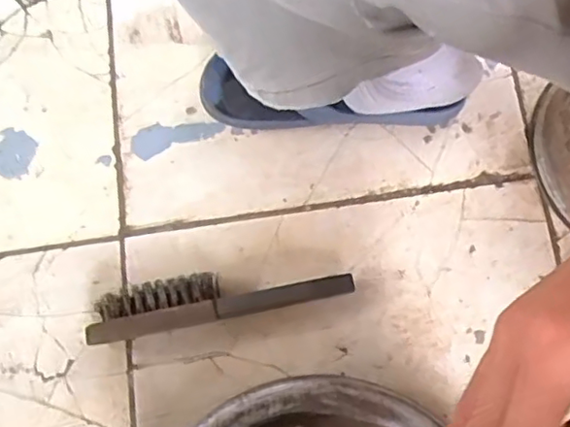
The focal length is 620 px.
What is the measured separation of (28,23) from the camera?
656 millimetres

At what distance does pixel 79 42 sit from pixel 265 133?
0.21 m

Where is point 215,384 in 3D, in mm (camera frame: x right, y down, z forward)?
(-63, 154, 566)

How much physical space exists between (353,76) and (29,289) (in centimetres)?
36.5

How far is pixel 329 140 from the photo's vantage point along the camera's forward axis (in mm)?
611

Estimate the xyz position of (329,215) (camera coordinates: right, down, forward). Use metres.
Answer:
(0.043, 0.002, 0.592)

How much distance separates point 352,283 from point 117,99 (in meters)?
0.30

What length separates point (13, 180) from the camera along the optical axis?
0.62m

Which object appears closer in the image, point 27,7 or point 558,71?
point 558,71

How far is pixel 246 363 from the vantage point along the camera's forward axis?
0.57 meters

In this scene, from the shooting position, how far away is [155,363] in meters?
0.57

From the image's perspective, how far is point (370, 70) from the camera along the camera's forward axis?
448 mm

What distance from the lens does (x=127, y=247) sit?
1.967 feet

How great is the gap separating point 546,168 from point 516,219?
58 mm

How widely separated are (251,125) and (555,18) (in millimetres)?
331

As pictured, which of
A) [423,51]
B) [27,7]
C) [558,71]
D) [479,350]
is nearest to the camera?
[558,71]

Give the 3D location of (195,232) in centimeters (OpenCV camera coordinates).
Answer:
(-8.5, 1.8, 60.0)

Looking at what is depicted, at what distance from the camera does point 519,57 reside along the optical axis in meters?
0.36

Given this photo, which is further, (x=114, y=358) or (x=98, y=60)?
(x=98, y=60)

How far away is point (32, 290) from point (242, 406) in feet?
0.75

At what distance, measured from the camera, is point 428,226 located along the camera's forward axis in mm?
582

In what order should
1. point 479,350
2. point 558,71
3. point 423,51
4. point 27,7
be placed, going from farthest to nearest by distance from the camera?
1. point 27,7
2. point 479,350
3. point 423,51
4. point 558,71
